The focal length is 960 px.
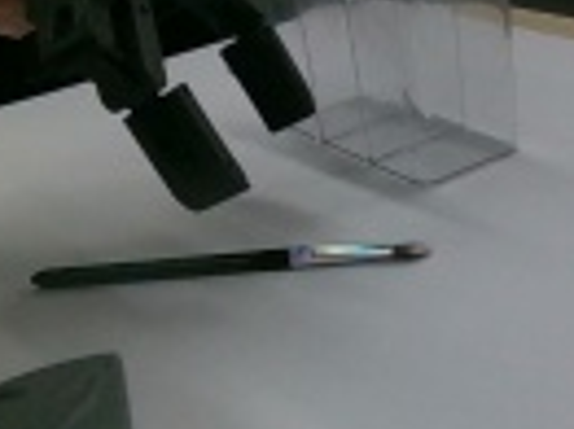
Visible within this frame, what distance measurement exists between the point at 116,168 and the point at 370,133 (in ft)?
0.459

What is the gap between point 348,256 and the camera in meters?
0.377

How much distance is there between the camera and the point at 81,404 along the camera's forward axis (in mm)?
81

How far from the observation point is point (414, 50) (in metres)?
0.404

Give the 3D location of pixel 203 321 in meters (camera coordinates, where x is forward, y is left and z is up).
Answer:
(0.357, 0.028, -0.039)

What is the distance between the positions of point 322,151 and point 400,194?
2.88 inches

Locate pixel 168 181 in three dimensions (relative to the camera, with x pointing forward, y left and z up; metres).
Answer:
(0.340, 0.037, 0.010)

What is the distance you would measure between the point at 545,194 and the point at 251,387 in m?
0.162

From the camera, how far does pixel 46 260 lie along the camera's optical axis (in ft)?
1.404

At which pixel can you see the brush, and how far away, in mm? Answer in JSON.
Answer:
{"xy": [216, 264], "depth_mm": 387}

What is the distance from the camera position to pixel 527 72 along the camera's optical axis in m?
0.545

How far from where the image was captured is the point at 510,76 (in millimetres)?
428

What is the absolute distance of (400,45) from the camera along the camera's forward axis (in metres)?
0.401

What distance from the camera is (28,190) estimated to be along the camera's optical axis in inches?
19.85

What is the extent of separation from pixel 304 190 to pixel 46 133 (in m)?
0.194

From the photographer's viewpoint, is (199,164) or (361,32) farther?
(361,32)
